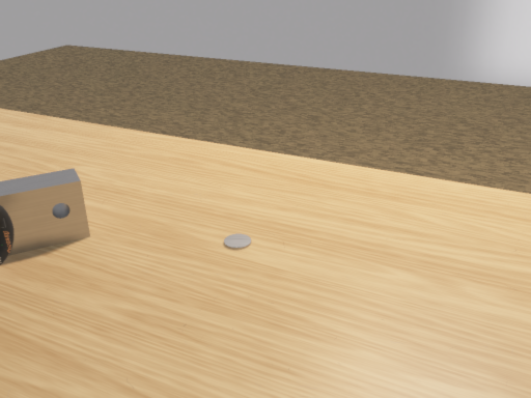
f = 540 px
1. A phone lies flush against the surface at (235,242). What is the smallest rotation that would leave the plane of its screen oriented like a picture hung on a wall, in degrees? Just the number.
89
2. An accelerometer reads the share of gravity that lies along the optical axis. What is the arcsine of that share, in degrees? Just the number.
26
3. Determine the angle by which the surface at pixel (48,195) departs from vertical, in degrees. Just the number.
0
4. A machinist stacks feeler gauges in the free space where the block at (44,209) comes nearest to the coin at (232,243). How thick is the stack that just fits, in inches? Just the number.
4.9
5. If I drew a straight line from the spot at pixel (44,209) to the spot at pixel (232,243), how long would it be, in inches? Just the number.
6.5
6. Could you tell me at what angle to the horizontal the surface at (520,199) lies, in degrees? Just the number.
0
